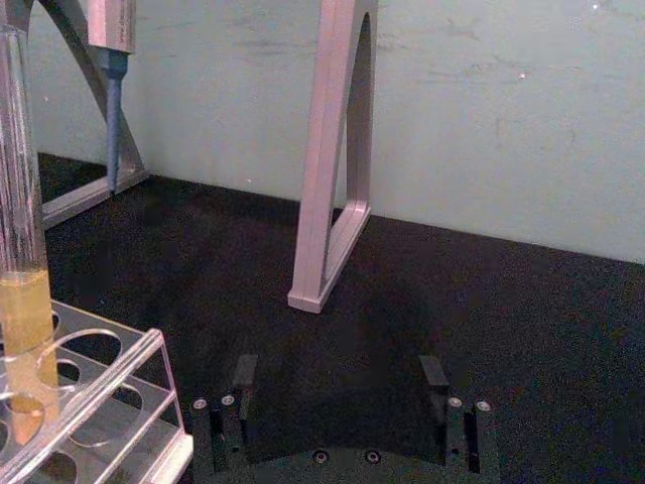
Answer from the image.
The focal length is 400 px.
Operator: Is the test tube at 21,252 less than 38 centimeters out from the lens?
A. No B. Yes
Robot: B.
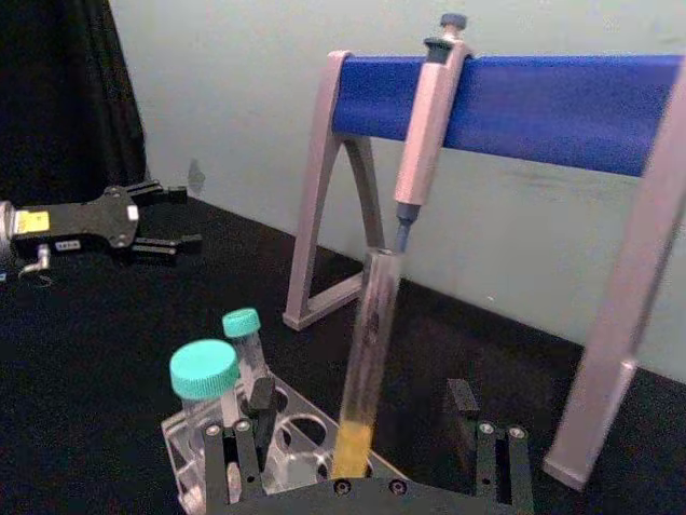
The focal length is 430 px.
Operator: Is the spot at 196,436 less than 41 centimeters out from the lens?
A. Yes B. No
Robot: A.
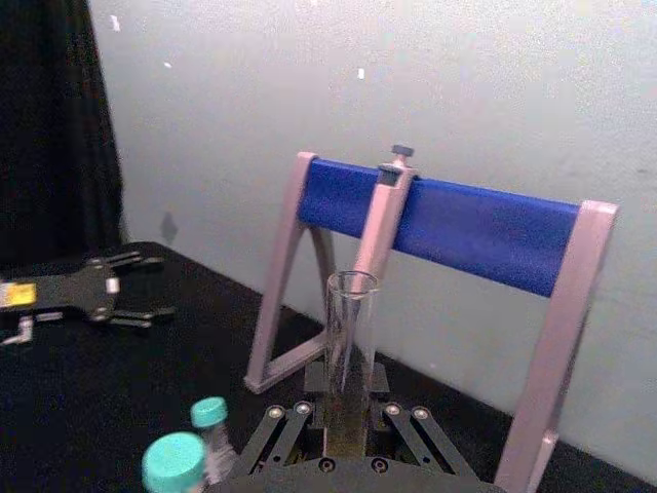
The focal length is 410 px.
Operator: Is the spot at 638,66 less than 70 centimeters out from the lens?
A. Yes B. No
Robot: A.
